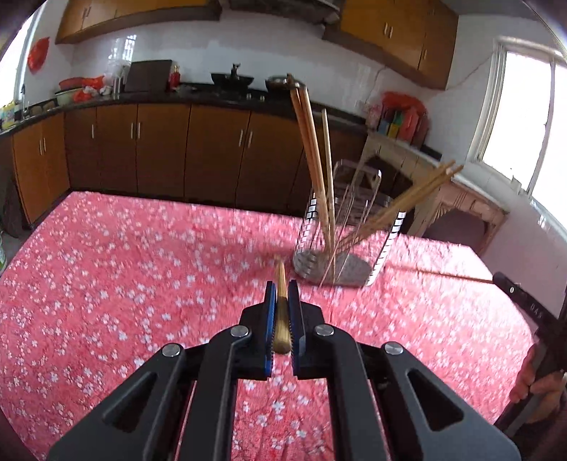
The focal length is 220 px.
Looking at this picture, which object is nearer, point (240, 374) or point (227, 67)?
point (240, 374)

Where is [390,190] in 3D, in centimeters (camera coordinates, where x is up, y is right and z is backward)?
(24.8, 66.9, -126.0)

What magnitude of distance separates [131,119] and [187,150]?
47.0 centimetres

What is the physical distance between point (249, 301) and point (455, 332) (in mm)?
357

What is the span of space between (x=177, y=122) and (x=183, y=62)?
75.0cm

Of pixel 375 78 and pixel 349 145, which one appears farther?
pixel 375 78

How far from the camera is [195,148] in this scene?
1.26 meters

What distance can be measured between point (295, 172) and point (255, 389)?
139.2 cm

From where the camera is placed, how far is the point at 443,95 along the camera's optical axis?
51.87 inches

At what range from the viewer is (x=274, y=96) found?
1.36 meters

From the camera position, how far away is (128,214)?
0.32 meters

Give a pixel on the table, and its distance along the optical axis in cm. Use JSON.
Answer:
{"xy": [104, 286], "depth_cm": 20.3}

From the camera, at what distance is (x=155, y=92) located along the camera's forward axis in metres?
1.25

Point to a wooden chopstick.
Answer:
(282, 315)

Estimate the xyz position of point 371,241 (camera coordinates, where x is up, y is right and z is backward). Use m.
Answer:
(-0.023, 0.187, -0.445)

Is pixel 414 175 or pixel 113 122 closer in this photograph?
pixel 414 175

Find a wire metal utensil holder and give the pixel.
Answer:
(341, 247)

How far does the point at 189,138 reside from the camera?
3.963ft

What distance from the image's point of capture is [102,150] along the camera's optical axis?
43.47 inches

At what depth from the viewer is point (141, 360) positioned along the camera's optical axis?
15.6 centimetres
